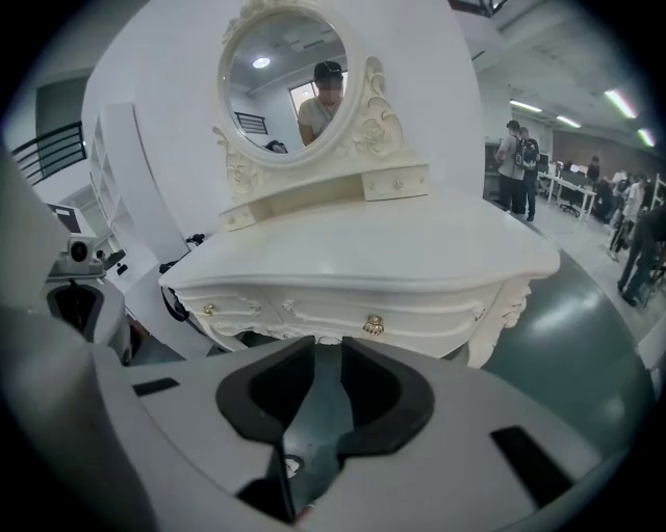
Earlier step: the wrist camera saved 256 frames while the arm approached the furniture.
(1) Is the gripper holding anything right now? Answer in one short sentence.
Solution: No, the gripper's jaws are open and appear to be empty.
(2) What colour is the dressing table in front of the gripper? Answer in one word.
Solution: White
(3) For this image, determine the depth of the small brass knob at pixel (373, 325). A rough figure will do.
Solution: approx. 22 centimeters
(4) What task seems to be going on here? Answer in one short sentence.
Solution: The gripper is facing a dressing table, perhaps to open one of its drawers, though the exact task isn't clear.
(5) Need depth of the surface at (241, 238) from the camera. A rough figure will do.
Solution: approx. 44 centimeters
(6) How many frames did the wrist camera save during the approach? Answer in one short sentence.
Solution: The wrist camera saved 256 frames during the approach.
